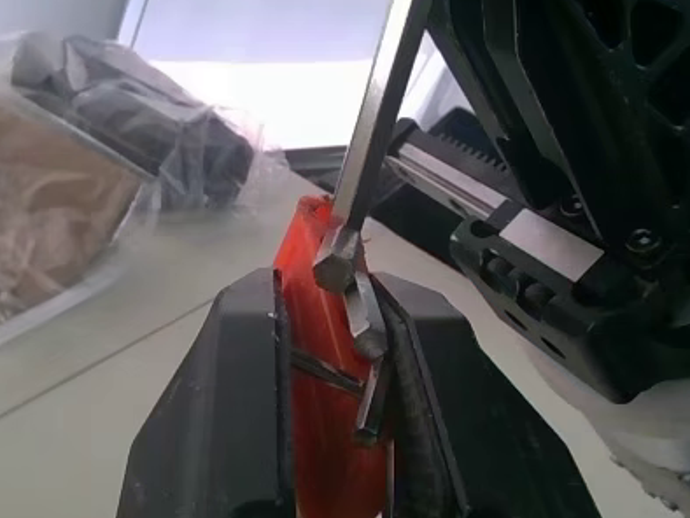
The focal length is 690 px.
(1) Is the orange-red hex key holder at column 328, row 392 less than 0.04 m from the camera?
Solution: nope
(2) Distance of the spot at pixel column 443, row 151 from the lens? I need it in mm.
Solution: 147 mm
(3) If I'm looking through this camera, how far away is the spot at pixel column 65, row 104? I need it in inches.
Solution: 20.7 in
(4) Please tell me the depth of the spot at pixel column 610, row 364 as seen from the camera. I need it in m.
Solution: 0.116 m
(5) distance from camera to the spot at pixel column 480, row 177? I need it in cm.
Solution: 13.9 cm
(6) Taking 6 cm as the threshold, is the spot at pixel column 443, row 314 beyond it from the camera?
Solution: yep
